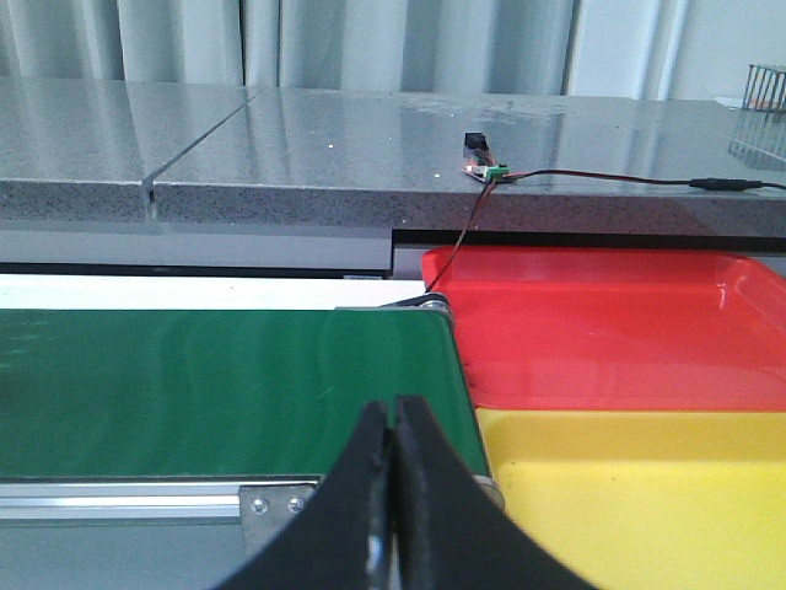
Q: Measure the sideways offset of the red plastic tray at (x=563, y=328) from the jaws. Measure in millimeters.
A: Should be 144 millimeters right.
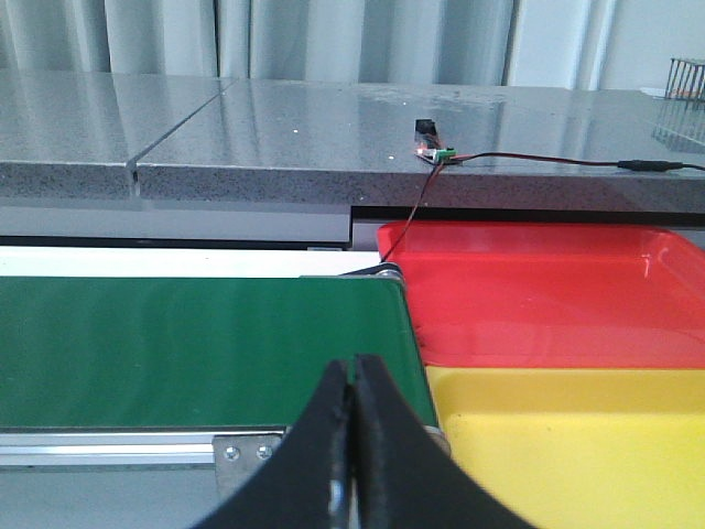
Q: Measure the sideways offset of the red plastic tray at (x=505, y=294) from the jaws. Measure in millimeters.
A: Should be 144 millimeters right.
